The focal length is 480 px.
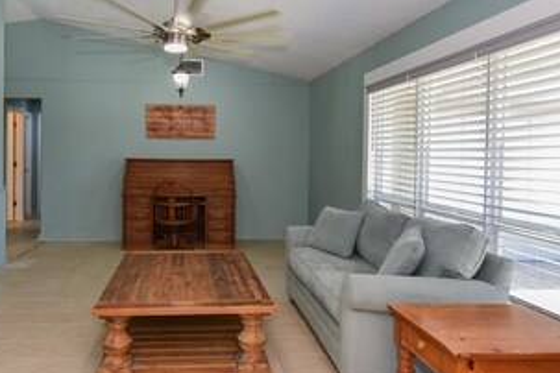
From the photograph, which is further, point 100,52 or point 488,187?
point 100,52

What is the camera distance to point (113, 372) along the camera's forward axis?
2600 millimetres

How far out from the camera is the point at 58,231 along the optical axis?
669cm

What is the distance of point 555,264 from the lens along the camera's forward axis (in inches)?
108

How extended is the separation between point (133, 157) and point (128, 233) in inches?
45.8

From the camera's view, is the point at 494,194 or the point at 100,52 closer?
the point at 494,194

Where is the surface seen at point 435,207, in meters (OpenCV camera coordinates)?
(1.14, 0.15, 3.95)

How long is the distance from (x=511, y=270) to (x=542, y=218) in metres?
0.32

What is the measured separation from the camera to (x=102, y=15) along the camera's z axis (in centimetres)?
558

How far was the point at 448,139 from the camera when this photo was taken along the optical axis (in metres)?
3.72

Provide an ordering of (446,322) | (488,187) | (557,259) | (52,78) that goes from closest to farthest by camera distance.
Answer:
(446,322) < (557,259) < (488,187) < (52,78)

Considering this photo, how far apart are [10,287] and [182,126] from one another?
338cm

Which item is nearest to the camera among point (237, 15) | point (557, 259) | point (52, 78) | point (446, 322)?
point (446, 322)

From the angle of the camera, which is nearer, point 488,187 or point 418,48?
point 488,187

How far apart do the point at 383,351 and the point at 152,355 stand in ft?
4.29

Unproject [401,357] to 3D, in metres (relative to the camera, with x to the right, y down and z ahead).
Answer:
(0.56, 0.81, 2.51)

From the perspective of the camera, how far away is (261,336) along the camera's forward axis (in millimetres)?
2836

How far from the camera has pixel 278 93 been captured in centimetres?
731

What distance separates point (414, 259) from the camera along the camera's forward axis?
294 cm

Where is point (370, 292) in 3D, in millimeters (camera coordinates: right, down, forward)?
(449, 552, 2700)

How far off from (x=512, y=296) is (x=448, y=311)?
31.8 inches

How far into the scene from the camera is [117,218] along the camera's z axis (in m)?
6.88

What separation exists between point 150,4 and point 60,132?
272 centimetres
